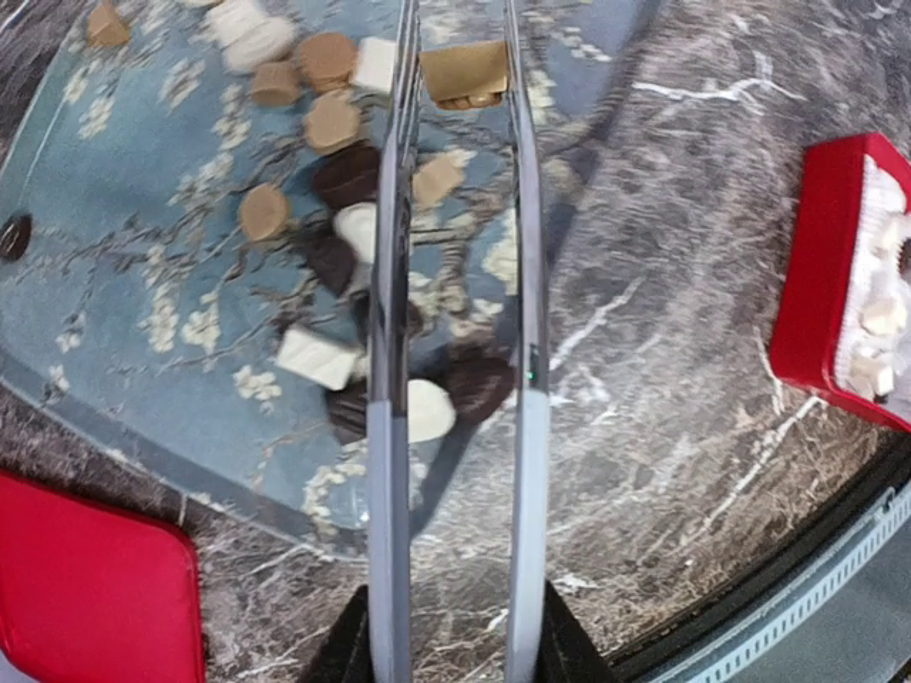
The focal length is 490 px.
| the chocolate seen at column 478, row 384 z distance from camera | 22.3 centimeters |
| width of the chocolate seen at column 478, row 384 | 3.3 centimeters |
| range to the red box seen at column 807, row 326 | 24.7 centimeters |
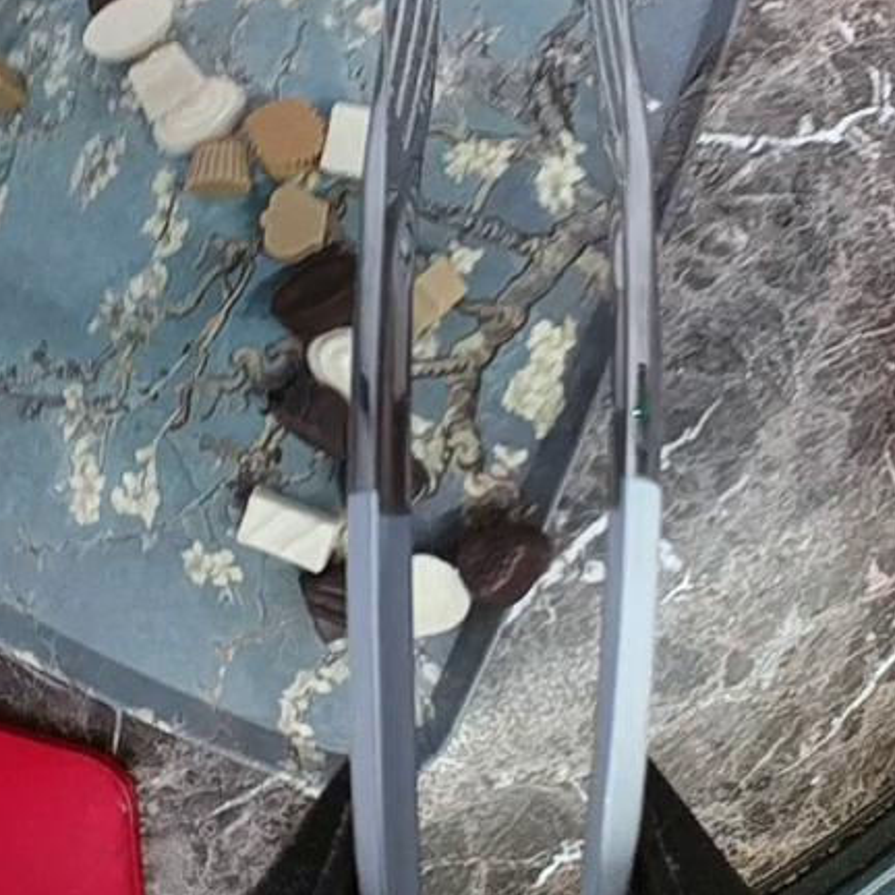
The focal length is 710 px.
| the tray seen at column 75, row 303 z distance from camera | 24.8 centimeters |
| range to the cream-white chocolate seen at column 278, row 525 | 24.4 centimeters |
